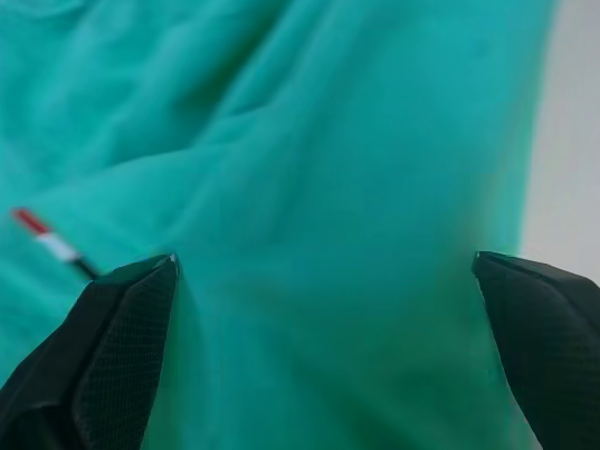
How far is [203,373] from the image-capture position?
9.6cm

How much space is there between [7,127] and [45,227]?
2.55 inches

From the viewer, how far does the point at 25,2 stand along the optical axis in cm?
18.5

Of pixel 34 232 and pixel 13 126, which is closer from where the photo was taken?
pixel 34 232

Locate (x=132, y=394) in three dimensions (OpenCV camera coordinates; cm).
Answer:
(-2.9, 2.9, 7.4)

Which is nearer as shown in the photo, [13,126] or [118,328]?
[118,328]

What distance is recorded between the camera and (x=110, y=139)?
0.430ft

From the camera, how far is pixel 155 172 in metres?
0.112

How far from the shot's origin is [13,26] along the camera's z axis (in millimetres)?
183

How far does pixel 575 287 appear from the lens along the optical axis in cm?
7.4

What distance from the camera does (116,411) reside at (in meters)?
0.068

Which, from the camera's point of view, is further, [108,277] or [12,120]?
[12,120]

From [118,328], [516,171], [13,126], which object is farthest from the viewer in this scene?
[13,126]

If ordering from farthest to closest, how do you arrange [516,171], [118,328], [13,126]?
[13,126], [516,171], [118,328]

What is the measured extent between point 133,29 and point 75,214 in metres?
0.079

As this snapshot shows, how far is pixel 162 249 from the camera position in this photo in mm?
104

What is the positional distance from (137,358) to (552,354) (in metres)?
0.071

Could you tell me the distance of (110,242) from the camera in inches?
4.39

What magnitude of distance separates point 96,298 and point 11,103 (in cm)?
13.5

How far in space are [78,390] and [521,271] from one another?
0.077 meters

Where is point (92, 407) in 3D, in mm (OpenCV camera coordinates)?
(-29, 26, 61)

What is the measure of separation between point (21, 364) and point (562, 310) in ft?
0.272

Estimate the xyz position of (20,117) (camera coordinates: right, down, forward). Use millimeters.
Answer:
(-104, -40, 160)
